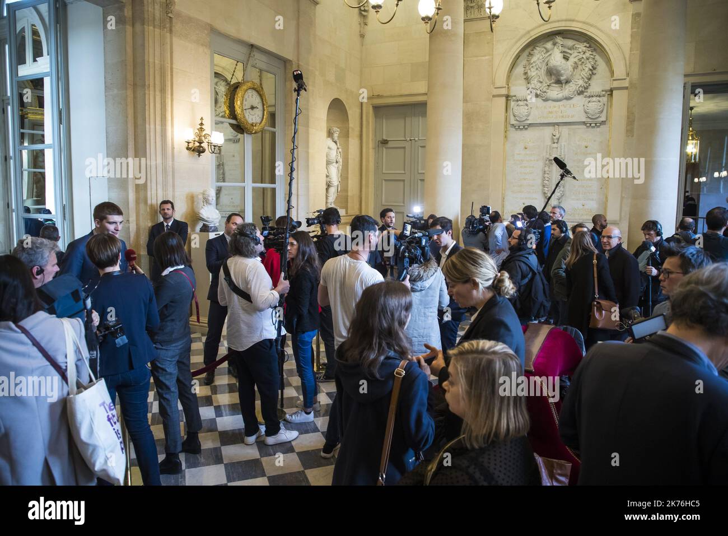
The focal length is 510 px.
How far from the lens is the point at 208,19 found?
8.54 metres

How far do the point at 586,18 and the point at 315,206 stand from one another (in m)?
7.54

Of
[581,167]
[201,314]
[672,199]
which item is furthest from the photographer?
[581,167]

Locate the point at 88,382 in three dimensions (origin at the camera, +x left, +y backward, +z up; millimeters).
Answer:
(1233, -2268, -512)

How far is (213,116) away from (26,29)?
9.74 ft

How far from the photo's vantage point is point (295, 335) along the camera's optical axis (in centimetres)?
441

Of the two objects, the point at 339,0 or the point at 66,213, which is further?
the point at 339,0

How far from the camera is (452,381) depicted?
1728 millimetres

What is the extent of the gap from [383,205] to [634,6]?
290 inches

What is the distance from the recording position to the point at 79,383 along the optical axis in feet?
7.10

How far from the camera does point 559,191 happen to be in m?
12.2

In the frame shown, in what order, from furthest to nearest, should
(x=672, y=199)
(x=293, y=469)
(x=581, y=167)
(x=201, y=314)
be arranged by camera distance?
(x=581, y=167), (x=672, y=199), (x=201, y=314), (x=293, y=469)

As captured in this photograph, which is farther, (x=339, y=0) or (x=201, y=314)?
(x=339, y=0)

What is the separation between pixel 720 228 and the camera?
5488 millimetres

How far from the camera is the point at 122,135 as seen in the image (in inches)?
297

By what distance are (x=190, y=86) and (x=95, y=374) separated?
6718 mm

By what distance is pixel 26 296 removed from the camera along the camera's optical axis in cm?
206

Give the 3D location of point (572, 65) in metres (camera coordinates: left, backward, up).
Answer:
(-4.89, -11.87, 4.75)

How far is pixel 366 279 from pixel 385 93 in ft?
36.0

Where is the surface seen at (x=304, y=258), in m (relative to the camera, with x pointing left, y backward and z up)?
(0.51, -4.30, 0.08)

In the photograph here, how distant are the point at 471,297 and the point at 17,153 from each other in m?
8.09

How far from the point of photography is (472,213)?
1249 cm

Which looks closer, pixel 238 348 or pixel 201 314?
pixel 238 348
